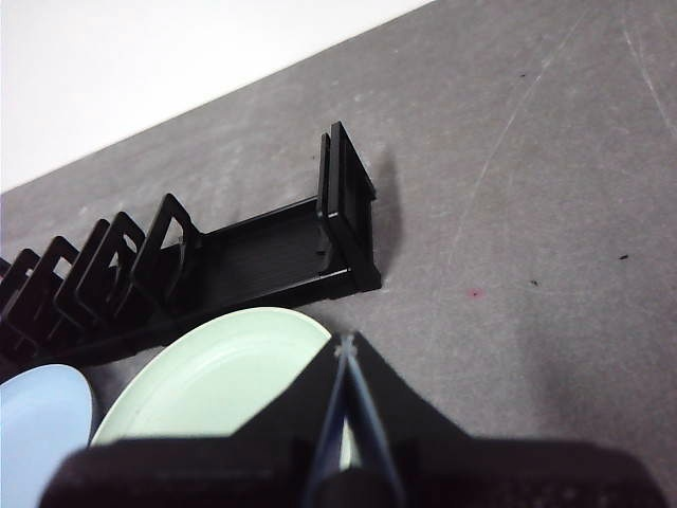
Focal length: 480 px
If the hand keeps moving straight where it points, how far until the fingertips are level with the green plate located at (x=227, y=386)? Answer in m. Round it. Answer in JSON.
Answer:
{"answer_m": 0.18}
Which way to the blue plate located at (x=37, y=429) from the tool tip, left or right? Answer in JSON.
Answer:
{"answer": "left"}
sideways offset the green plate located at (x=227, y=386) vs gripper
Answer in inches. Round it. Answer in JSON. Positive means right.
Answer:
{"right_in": -3}
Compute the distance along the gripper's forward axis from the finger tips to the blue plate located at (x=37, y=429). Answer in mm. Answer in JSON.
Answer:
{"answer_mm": 210}
